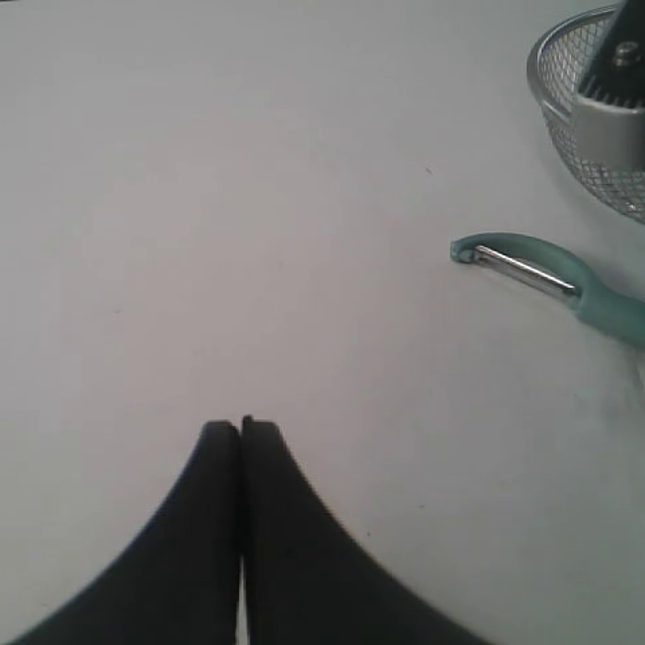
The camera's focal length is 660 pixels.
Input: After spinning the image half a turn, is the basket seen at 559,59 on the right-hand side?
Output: No
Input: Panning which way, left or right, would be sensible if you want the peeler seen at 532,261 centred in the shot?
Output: Right
